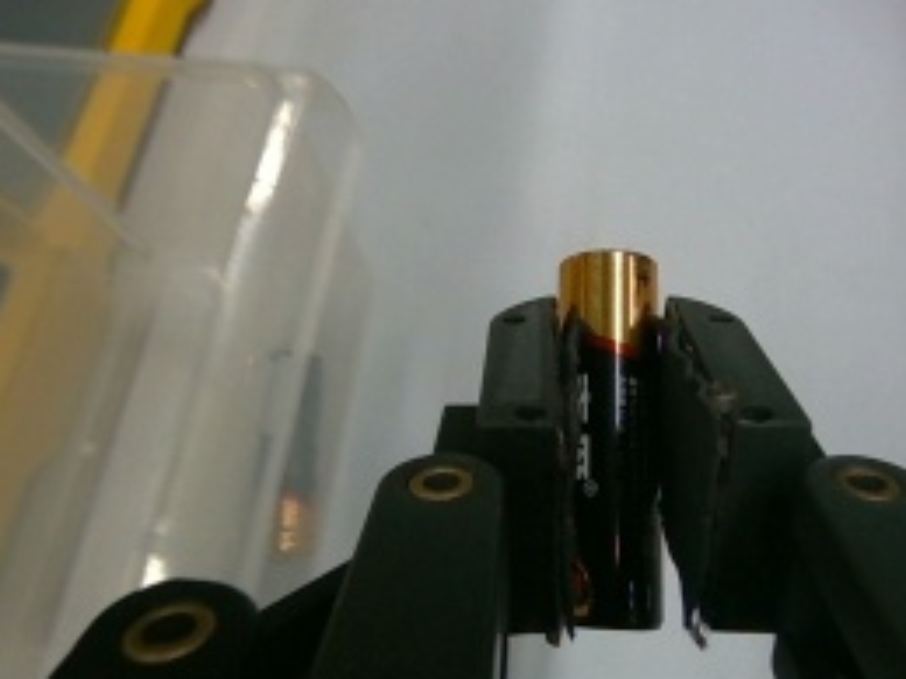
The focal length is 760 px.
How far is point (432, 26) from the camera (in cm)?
26.8
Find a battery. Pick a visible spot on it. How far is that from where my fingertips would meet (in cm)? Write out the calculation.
Where the fingertips would meet: at (603, 390), depth ≈ 11.4 cm
Battery: at (606, 278), depth ≈ 9.7 cm
Forward = object depth - fingertip depth = 9.7 - 11.4 = -1.7 cm
Right of the fingertips ≈ -0.1 cm
Down from the fingertips ≈ -1.5 cm
Distance = √(forward² + right² + down²) = √((-1.7)² + (-0.1)² + (-1.5)²) = 2.3 cm
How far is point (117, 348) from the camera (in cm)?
22.9
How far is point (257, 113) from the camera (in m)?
0.142
